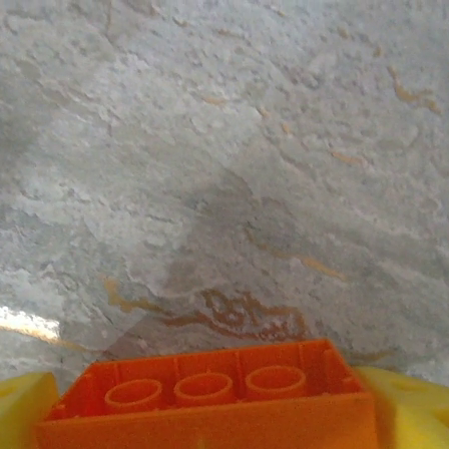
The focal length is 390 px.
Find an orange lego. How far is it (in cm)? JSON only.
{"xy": [282, 411], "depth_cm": 7.0}
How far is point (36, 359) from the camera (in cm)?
10.7
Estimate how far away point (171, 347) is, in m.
0.10
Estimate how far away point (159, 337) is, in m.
0.10
